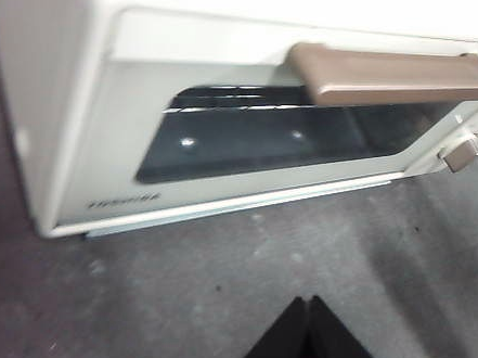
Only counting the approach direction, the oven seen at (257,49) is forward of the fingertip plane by 10.6 cm.
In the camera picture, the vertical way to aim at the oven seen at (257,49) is up.
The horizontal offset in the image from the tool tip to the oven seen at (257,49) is 2.2 cm left.
